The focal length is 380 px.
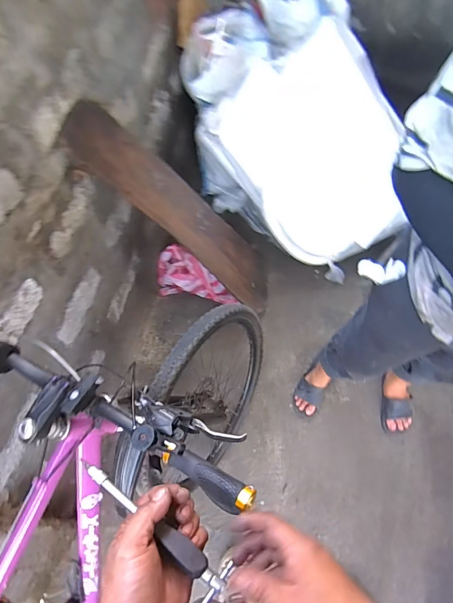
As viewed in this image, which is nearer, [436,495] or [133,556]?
[133,556]

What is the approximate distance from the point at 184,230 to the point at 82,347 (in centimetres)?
51.6

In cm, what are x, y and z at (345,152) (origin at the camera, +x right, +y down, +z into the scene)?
(47.2, -57.2, 153.5)

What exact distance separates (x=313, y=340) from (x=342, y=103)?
90.1cm

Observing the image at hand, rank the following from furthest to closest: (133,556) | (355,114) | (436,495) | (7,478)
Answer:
1. (355,114)
2. (436,495)
3. (7,478)
4. (133,556)

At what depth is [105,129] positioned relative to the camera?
1.19 metres

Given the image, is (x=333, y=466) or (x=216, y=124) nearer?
(x=333, y=466)

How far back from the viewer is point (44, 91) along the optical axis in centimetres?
105.4

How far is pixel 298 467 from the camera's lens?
51.95 inches

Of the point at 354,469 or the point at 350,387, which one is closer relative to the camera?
the point at 354,469

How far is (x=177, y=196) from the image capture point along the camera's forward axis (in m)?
1.37

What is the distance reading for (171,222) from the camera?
1.32 metres

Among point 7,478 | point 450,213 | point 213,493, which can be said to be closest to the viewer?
point 213,493

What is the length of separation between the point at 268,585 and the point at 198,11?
197.8 centimetres

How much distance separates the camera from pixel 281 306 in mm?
1600

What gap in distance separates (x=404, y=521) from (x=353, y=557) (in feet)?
0.69

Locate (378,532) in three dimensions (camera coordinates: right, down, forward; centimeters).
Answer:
(51.6, 78.5, 115.8)

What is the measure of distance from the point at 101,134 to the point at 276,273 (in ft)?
2.98

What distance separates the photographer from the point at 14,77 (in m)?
0.96

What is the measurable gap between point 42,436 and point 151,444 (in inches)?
8.49

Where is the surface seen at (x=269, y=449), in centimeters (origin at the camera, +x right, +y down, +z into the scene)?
(16.2, 55.8, 136.1)

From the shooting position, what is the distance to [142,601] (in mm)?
304

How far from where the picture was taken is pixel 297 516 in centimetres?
122.5
